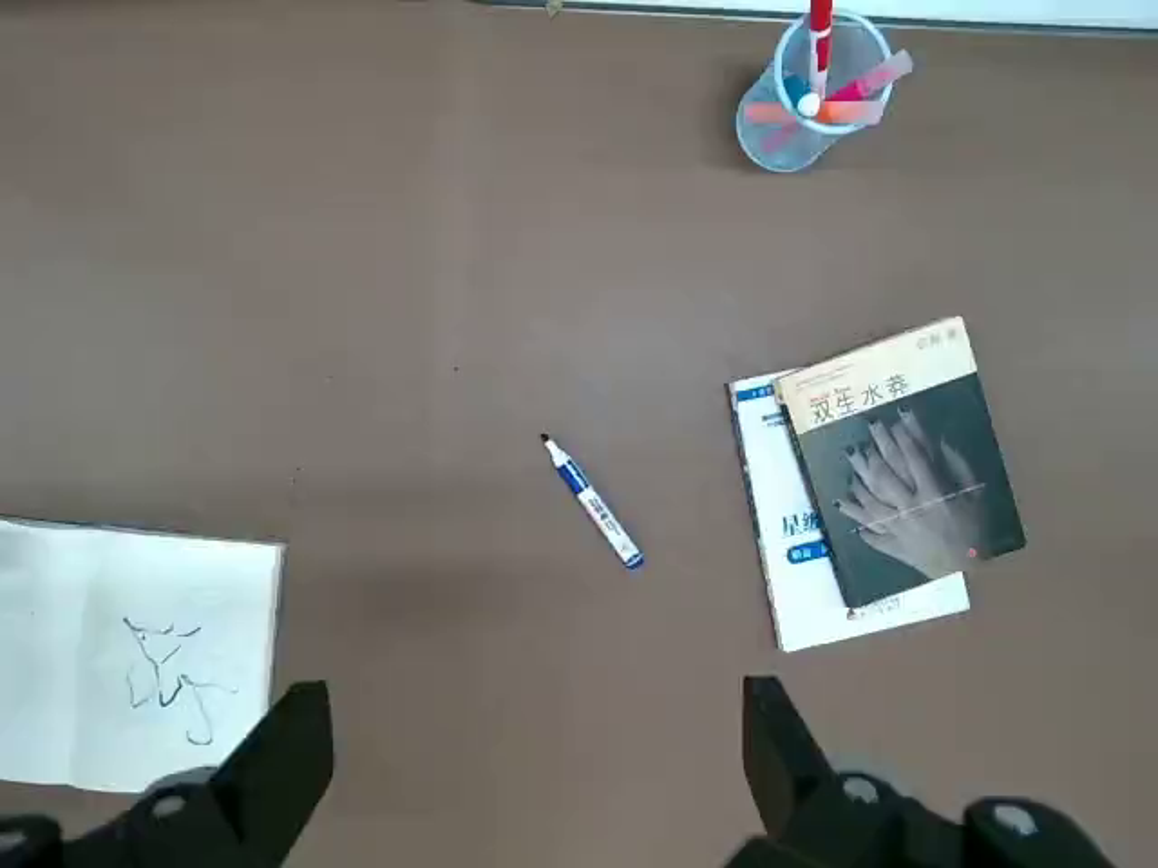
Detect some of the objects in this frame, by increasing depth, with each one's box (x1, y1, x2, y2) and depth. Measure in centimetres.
red marker: [809, 0, 832, 99]; 49.0 cm
pink highlighter: [829, 49, 914, 101]; 49.2 cm
orange highlighter: [744, 101, 883, 125]; 50.3 cm
blue plastic cup: [736, 11, 892, 172]; 51.5 cm
white book: [0, 519, 282, 792]; 55.8 cm
blue whiteboard marker: [541, 434, 644, 570]; 58.2 cm
dark gray book: [776, 318, 1024, 608]; 58.6 cm
white book: [729, 371, 970, 651]; 60.5 cm

